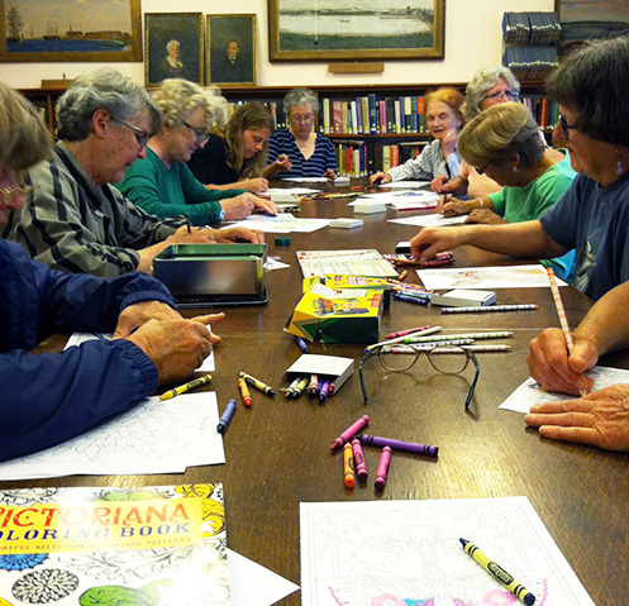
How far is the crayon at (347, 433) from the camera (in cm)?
95.4
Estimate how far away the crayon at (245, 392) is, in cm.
110.4
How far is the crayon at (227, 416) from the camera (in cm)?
101.8
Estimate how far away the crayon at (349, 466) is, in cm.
87.2
